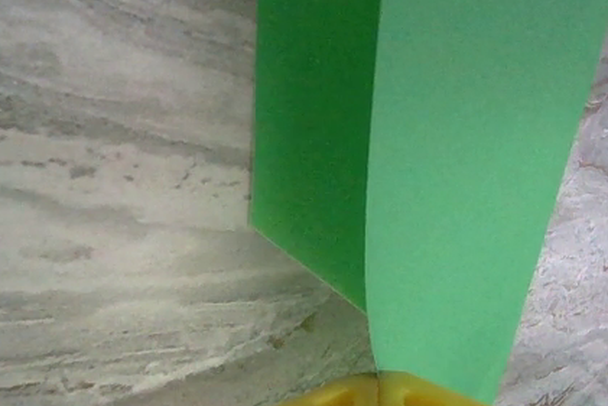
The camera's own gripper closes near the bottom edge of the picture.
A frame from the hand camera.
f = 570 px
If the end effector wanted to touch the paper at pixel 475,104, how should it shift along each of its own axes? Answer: right: 1.7 cm / up: 4.4 cm / forward: 2.3 cm
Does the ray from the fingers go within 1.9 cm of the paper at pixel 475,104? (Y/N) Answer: N
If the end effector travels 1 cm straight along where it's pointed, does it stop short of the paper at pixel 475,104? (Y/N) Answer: Y
